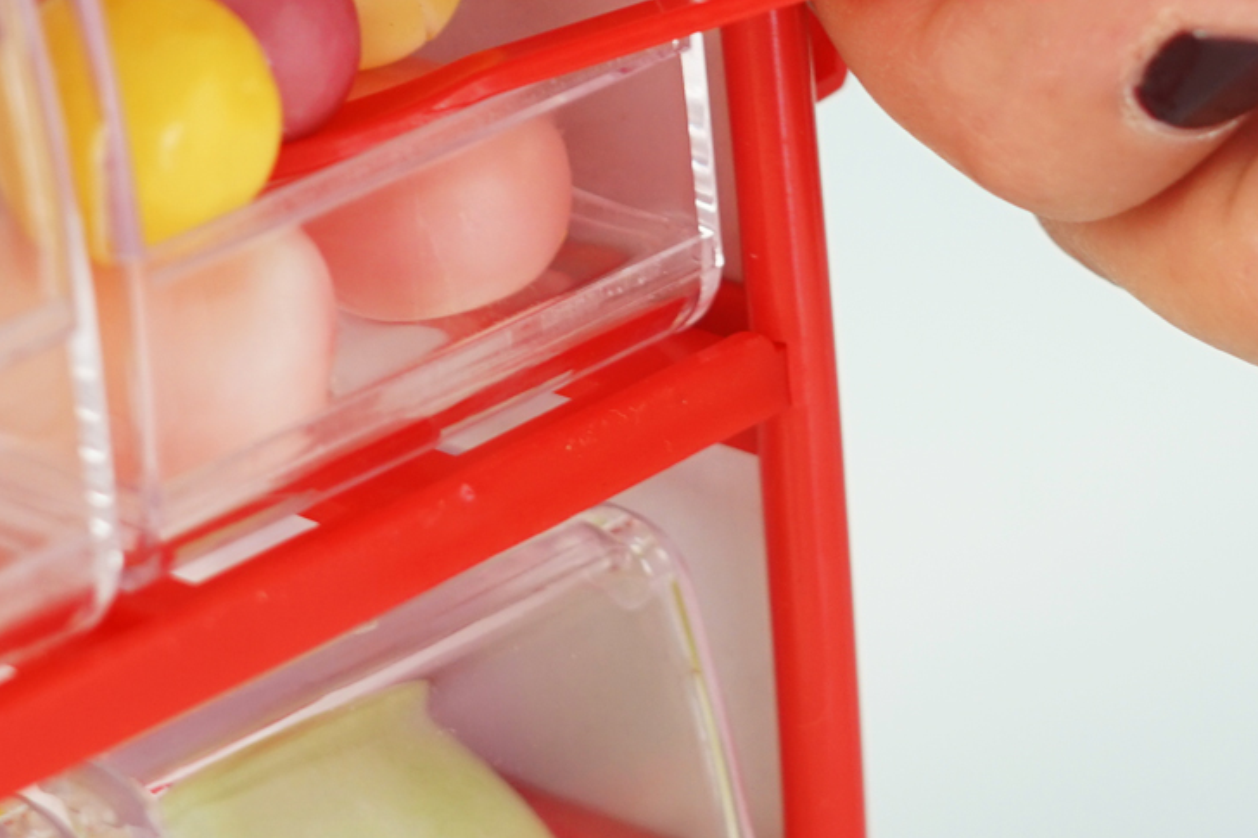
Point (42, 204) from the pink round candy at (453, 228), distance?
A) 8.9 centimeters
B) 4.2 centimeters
B) 4.2 centimeters
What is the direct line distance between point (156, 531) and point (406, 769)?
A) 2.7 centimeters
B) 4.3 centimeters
B) 4.3 centimeters
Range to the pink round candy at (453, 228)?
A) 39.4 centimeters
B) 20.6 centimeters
A) 39.4 centimeters
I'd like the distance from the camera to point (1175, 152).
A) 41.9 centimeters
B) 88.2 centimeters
A) 41.9 centimeters
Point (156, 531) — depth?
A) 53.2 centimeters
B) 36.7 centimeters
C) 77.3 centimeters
B) 36.7 centimeters
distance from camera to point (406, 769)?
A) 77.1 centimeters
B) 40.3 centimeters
B) 40.3 centimeters
